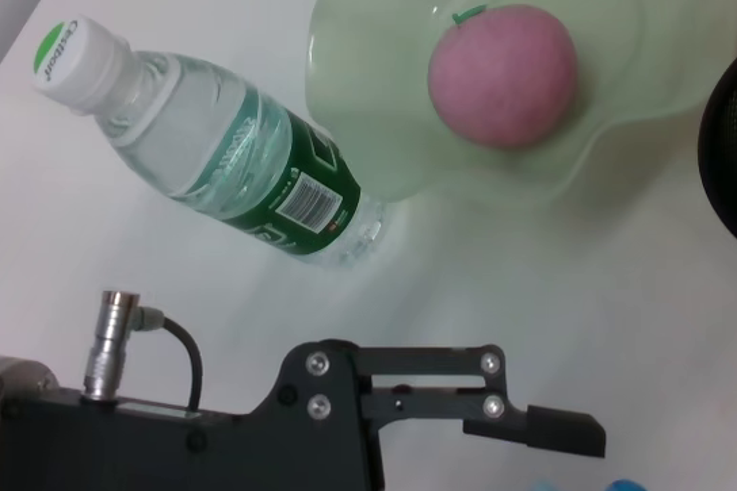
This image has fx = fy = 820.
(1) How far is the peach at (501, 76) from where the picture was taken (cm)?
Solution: It's roughly 34.1 centimeters from the lens.
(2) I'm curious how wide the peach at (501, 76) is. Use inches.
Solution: Somewhere near 2.5 inches.
